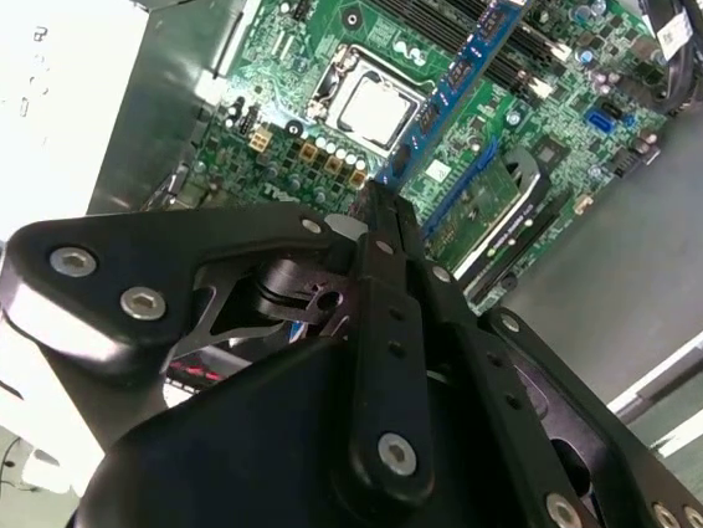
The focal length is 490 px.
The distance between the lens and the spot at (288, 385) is 7.7 cm.
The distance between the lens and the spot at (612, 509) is 8.9 cm.
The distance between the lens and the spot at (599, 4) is 26.3 cm.
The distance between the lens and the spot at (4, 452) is 179.3 cm.
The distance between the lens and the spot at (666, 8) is 20.4 cm.
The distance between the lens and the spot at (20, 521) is 198.7 cm.
